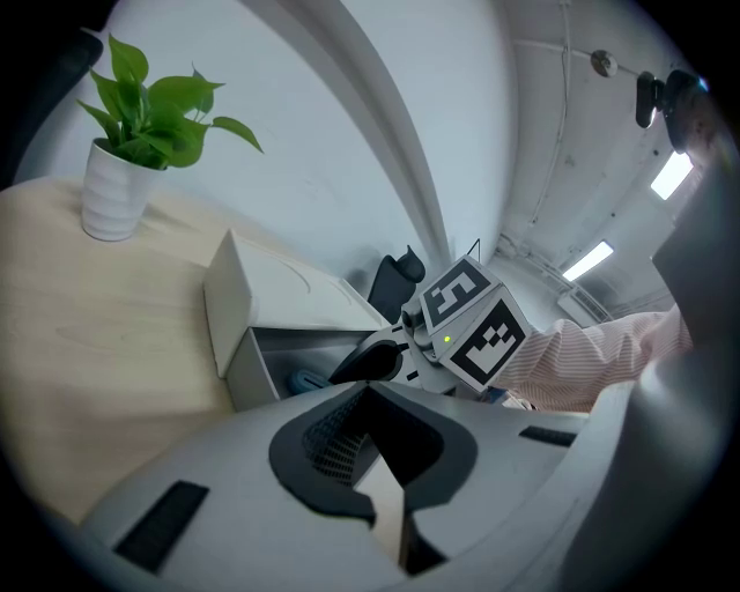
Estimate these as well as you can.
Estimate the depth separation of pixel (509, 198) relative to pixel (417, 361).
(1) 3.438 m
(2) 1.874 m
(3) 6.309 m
(2)
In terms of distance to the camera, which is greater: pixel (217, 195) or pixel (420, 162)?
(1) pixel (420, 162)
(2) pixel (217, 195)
(1)
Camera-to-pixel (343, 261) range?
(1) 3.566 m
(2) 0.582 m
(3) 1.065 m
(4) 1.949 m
(3)
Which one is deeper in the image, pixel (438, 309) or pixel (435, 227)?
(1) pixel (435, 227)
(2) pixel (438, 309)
(1)
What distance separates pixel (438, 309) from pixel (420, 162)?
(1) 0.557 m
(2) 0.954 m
(2)
